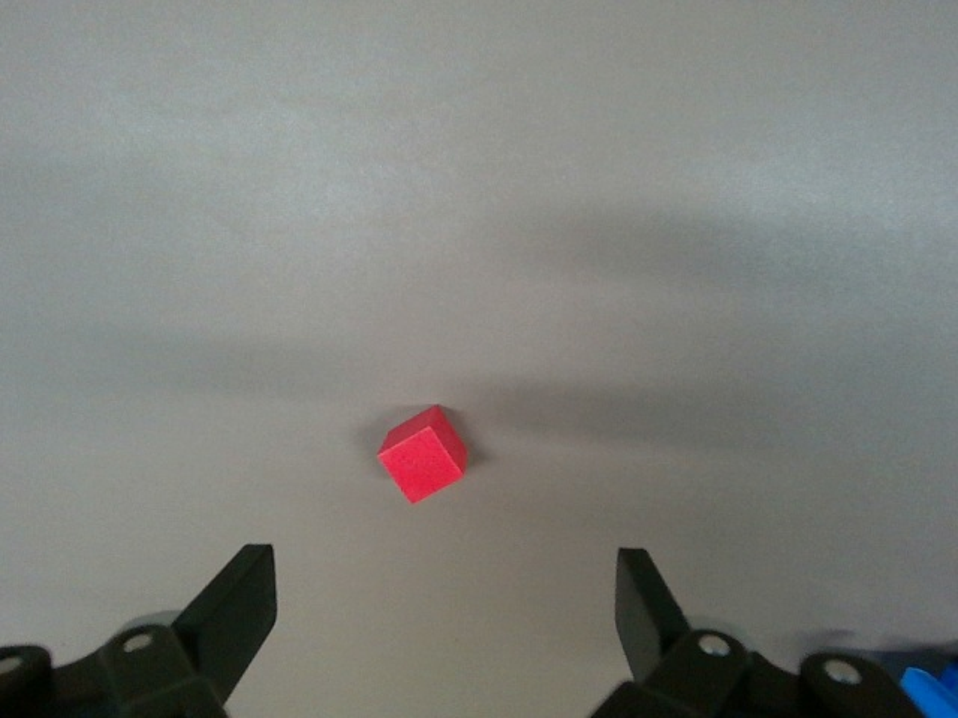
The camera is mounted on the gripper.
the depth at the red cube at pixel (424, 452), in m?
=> I'd say 0.304 m.
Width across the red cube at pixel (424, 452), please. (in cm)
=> Looks like 4.1 cm.
